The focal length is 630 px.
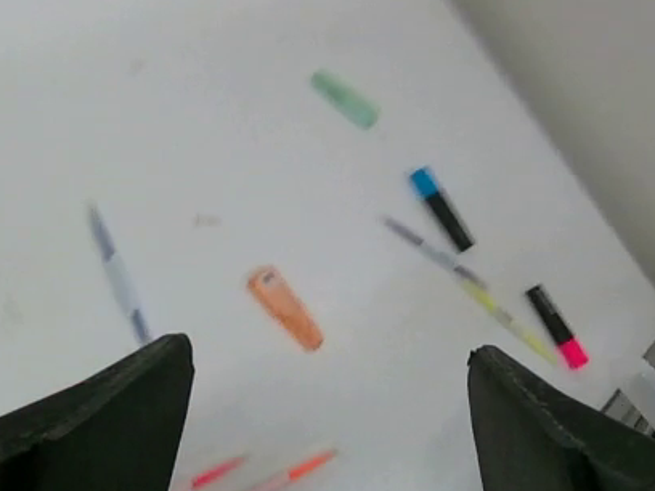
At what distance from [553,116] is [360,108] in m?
0.371

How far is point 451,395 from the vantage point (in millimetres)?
606

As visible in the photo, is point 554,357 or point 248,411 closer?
point 248,411

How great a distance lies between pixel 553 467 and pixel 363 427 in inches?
18.92

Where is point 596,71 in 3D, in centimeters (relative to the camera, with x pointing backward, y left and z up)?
(-87.8, -37.6, 24.3)

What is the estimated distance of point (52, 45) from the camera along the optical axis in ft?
1.883

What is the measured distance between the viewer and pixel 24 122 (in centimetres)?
52.7

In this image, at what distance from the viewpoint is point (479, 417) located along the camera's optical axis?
5.06 inches

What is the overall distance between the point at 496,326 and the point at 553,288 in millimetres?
124

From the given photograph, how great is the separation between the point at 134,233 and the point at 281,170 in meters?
0.170

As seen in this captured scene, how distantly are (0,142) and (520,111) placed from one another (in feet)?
2.202

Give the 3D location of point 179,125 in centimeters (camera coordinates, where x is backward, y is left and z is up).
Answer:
(-60.0, 13.8, 11.1)

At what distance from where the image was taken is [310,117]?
2.261 feet

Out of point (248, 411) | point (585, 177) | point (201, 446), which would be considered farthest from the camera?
point (585, 177)

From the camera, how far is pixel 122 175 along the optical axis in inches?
21.55

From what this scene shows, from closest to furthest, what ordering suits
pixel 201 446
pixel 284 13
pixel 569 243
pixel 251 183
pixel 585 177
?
pixel 201 446
pixel 251 183
pixel 284 13
pixel 569 243
pixel 585 177

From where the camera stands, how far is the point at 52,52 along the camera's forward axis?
0.571m

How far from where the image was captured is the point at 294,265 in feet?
1.932

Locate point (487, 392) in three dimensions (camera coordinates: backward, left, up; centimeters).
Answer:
(-12.1, -3.1, -2.9)

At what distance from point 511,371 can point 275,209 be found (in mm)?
500

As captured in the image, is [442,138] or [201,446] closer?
[201,446]

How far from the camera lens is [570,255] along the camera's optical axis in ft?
2.635

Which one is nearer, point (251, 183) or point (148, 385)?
point (148, 385)
